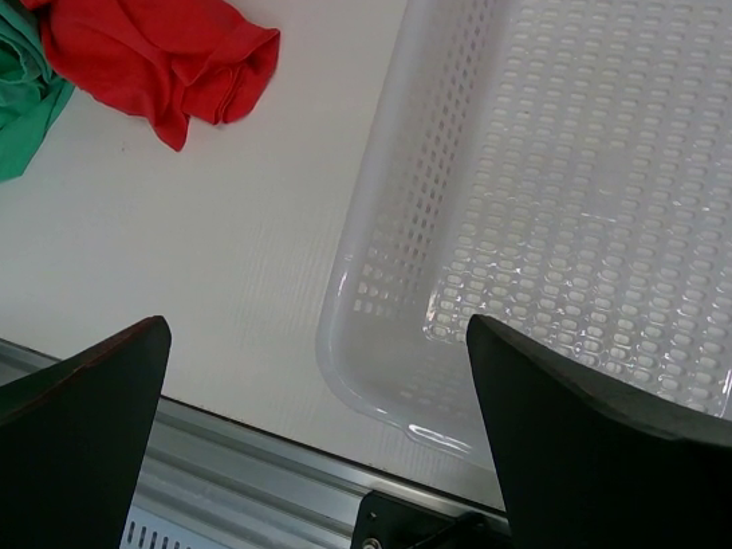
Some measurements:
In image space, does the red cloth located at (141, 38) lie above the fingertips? yes
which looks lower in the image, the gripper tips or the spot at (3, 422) the spot at (3, 422)
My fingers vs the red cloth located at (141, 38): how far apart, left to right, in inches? left: 5.4 inches
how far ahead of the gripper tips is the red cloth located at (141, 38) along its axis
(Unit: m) 0.313 metres
